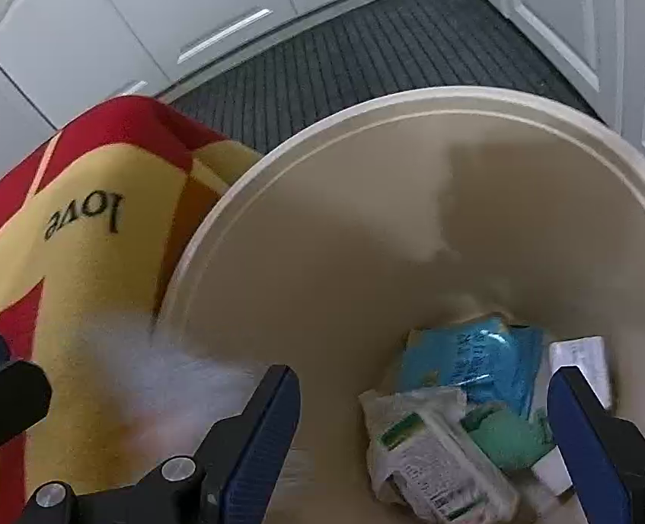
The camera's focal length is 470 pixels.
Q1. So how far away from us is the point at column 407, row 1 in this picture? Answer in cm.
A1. 119.0 centimetres

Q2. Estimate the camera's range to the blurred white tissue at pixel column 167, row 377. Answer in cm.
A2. 22.1 centimetres

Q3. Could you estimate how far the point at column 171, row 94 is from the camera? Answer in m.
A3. 1.433 metres

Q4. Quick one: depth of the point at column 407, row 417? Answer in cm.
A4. 33.8 centimetres

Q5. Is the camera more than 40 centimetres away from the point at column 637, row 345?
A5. no

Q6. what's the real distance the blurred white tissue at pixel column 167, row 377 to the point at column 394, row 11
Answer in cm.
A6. 125.4 centimetres

